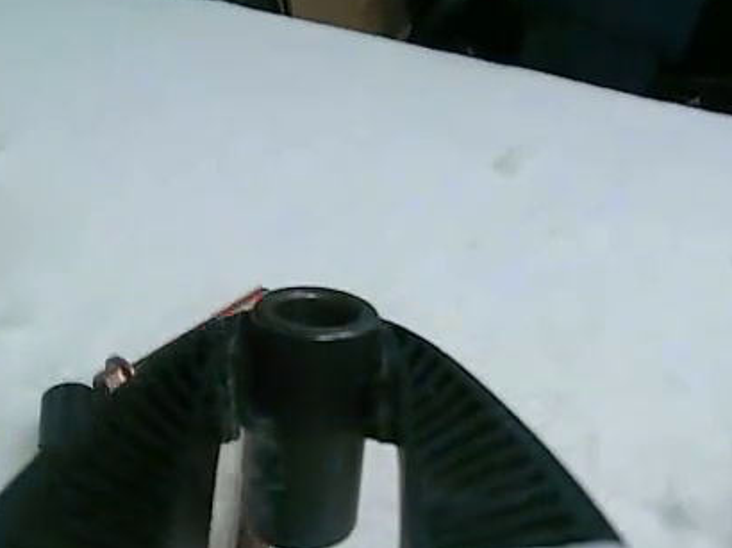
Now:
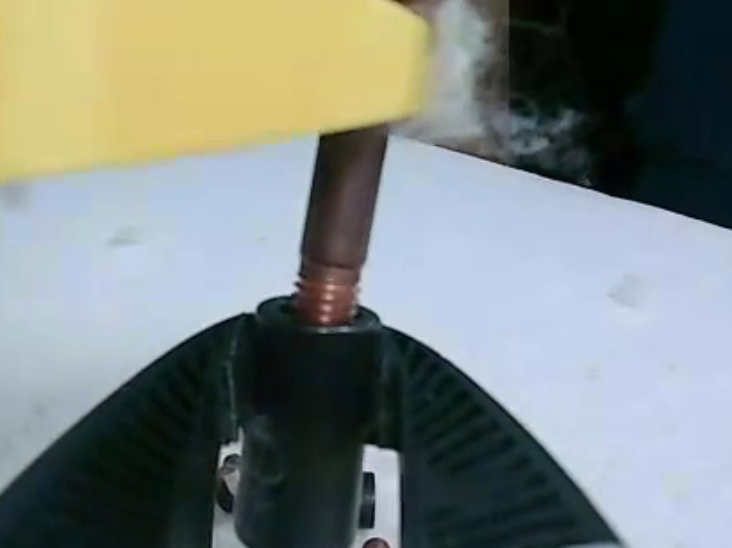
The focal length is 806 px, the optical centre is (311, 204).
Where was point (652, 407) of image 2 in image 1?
[531, 271]
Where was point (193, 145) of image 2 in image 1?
moved
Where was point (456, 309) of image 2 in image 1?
[341, 191]
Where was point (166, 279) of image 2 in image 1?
[37, 183]
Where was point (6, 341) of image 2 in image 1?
out of view
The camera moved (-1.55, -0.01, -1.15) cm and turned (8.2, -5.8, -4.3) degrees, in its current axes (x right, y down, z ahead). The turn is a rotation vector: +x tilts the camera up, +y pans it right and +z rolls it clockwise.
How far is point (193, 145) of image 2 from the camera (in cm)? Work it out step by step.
In image 1: it moved, so can't triangulate
Depth by eye: about 8.1 cm
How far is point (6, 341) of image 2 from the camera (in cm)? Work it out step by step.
In image 1: out of view, so can't triangulate
Depth by eye: about 31.3 cm
